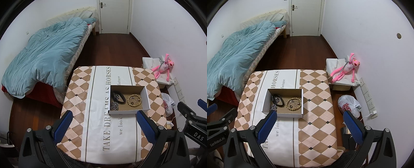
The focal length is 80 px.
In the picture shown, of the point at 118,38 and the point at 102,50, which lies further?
the point at 118,38

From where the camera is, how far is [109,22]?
1696 mm

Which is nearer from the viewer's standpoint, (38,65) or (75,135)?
(75,135)

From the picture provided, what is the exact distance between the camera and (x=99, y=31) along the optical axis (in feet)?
6.475

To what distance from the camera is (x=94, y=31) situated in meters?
1.865

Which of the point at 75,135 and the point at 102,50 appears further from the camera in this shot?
the point at 102,50

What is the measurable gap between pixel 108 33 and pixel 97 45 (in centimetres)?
94.7

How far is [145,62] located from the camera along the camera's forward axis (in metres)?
0.923

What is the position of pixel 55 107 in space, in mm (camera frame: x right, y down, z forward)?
(-608, 241, 841)

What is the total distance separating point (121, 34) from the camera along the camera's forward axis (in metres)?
1.998

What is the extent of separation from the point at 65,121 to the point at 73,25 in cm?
149.5

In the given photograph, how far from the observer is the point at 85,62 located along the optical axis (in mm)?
1263

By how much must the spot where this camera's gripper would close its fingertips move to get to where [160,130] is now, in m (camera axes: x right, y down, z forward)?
(0.060, 0.010, -0.072)

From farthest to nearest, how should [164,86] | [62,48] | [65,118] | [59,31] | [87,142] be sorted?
1. [59,31]
2. [164,86]
3. [62,48]
4. [87,142]
5. [65,118]

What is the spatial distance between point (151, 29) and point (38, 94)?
1.792 m

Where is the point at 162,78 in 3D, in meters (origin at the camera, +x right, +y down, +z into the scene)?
(0.710, -0.113, 0.775)

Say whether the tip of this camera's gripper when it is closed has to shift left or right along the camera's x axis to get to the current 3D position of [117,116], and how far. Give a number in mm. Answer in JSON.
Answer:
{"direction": "right", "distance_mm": 61}

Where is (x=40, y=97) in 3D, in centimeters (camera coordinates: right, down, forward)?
(-60.1, 8.5, 56.4)

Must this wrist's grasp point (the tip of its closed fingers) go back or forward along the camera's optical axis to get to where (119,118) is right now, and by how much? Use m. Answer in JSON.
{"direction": "forward", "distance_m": 0.215}

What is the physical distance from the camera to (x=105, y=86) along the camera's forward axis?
1.447 feet

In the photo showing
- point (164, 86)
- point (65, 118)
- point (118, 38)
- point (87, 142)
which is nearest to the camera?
point (65, 118)

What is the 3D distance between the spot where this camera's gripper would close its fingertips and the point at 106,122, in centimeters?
24.1

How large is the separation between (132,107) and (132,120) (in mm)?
69

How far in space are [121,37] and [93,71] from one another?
6.244 ft

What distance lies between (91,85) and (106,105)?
0.147 metres

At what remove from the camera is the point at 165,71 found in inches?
30.07

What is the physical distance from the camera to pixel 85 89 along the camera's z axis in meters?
0.434
